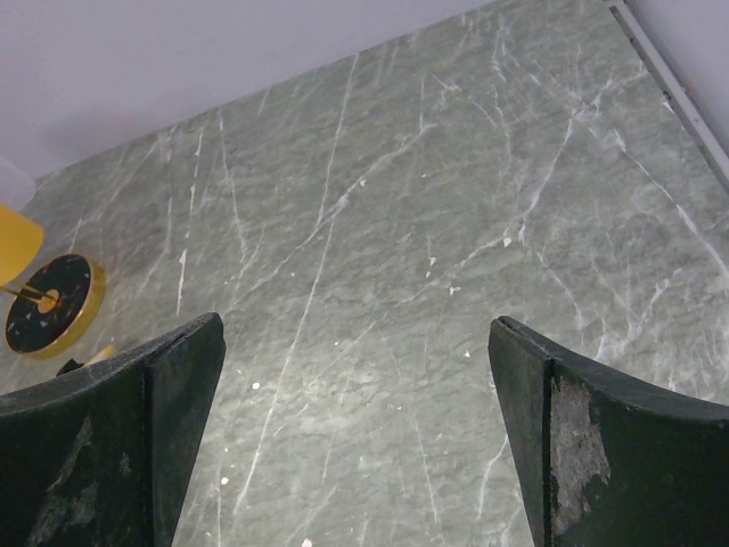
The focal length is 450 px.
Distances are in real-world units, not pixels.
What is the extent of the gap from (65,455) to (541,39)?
2.108ft

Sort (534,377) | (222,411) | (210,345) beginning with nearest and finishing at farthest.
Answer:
(534,377) < (210,345) < (222,411)

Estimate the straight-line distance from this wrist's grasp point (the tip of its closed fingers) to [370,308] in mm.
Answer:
318

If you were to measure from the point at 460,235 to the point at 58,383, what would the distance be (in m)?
0.42

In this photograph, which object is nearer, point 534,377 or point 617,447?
point 617,447

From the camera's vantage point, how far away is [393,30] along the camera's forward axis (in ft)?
2.13

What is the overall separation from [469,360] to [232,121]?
20.79 inches

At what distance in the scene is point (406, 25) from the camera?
0.65 meters

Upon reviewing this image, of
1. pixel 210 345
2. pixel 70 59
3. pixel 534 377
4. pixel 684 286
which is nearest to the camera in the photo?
pixel 534 377

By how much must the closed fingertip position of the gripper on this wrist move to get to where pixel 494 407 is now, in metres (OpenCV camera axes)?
(0.107, 0.100, 0.233)

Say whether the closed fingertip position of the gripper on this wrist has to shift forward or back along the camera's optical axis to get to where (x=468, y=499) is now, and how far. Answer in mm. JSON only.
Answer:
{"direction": "forward", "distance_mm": 208}

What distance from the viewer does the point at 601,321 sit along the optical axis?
0.39 meters

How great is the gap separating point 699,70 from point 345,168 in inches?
15.68

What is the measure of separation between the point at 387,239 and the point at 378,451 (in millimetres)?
220

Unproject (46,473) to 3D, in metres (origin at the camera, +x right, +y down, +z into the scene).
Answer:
(-0.048, 0.030, 0.065)

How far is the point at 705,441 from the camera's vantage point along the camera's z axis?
0.06 meters

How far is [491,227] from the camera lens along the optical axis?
1.519 ft

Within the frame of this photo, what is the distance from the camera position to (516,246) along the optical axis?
44.4 centimetres

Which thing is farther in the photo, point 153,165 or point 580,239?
point 153,165

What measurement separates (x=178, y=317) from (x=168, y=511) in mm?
483

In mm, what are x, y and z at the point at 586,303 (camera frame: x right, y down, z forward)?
(190, 30, 397)

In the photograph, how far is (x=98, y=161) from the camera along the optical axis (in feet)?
2.55

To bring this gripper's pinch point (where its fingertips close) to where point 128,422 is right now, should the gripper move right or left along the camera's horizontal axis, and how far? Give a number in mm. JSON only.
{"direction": "left", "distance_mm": 45}

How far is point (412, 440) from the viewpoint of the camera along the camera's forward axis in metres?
0.39

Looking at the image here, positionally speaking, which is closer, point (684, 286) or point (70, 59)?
point (684, 286)

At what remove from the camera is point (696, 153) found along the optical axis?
1.396ft

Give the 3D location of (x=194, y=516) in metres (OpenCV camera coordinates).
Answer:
(-0.172, 0.238, 0.428)
